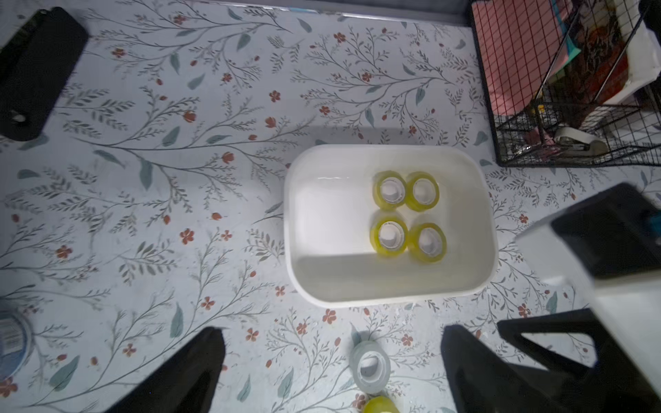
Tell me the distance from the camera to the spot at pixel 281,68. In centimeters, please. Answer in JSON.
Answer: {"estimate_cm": 34.9}
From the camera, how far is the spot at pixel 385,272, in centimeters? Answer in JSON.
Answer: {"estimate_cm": 30.9}
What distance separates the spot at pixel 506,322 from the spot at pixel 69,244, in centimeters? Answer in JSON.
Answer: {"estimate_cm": 45.7}
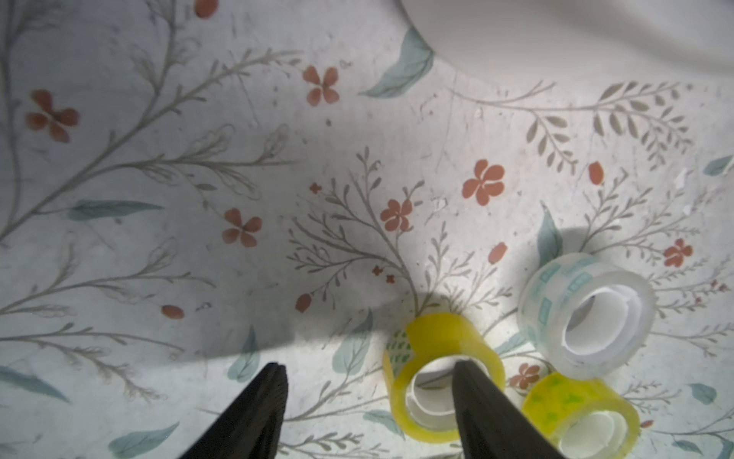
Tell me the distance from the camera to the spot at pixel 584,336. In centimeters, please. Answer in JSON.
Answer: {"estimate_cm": 11.5}
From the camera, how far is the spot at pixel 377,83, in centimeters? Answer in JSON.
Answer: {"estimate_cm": 8.7}
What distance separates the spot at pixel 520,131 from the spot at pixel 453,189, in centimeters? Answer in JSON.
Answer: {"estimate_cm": 3.2}
